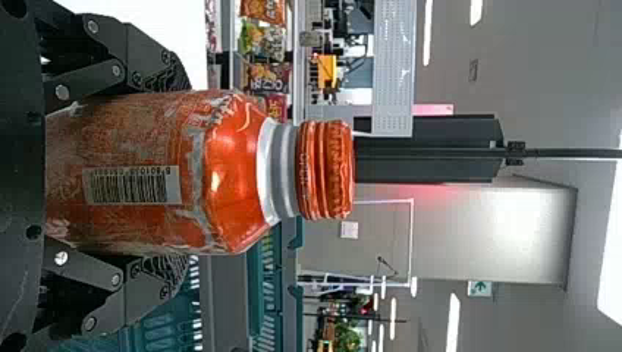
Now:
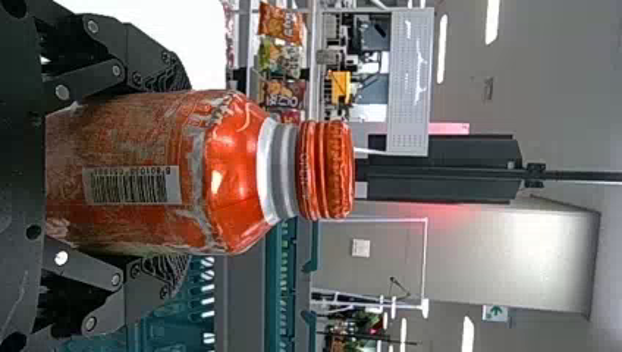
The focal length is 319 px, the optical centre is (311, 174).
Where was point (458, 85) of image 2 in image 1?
[443, 67]
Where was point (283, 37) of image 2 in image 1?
[266, 19]
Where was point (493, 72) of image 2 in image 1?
[478, 54]
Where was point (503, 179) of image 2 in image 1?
[485, 158]
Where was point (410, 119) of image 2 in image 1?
[394, 102]
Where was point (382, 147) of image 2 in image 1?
[367, 129]
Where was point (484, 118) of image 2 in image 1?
[469, 98]
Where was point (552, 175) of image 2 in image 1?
[531, 153]
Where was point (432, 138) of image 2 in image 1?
[416, 119]
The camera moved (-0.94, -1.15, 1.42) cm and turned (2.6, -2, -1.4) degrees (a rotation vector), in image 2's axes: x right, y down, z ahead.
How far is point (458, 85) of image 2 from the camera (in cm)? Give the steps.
Same point in image 1: (443, 67)
Lens distortion: small
With the camera's turn undone = (443, 67) rotated by (-2.6, 2, 1.4) degrees = (457, 85)
Parallax in x = 457 - 458 = -1 px, too small to triangulate
Estimated depth ≈ 512.3 cm
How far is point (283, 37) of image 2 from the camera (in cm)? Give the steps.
Same point in image 1: (266, 19)
Lens distortion: small
With the camera's turn undone = (266, 19) rotated by (-2.6, 2, 1.4) degrees = (282, 36)
Parallax in x = 282 - 283 = -1 px, too small to triangulate
Estimated depth ≈ 152.5 cm
